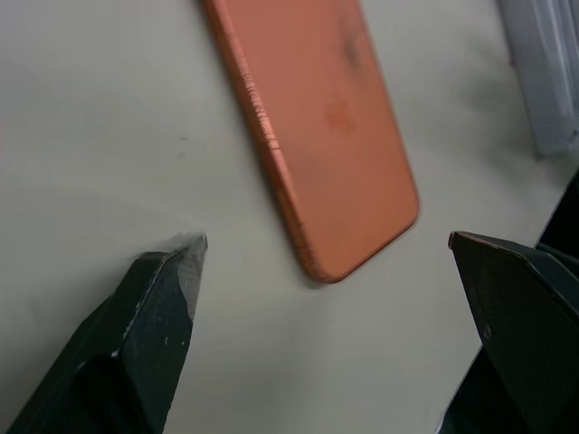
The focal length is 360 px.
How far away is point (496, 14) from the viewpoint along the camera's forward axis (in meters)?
0.239

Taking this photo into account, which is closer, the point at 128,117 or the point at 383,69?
the point at 128,117

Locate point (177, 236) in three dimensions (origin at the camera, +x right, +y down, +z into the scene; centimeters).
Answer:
(-3.2, 0.6, 10.4)

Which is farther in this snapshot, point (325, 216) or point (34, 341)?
point (325, 216)

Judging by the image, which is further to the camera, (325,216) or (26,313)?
(325,216)

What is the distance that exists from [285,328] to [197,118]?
76 mm

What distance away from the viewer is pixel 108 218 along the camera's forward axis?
93 millimetres

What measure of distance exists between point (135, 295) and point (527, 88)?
302 mm

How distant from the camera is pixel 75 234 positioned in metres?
0.089

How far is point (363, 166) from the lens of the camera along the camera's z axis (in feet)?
0.477

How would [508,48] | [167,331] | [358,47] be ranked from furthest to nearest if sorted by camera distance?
[508,48] > [358,47] > [167,331]

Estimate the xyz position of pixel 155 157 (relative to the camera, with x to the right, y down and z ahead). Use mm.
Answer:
(-38, -17, 102)

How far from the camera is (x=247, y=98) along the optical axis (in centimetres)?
11.5

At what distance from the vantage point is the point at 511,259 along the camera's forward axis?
2.88 inches

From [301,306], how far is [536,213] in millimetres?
221

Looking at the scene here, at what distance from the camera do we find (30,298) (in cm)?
8.3

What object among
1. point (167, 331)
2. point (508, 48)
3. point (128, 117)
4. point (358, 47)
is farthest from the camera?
point (508, 48)

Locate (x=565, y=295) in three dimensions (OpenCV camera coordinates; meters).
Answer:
(0.048, 0.014, 0.061)

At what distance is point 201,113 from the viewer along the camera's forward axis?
111 mm

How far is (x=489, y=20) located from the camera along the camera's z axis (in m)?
0.232

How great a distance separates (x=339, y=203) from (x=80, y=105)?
0.294ft

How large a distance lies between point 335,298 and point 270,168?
0.190ft

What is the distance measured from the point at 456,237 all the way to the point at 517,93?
0.215m
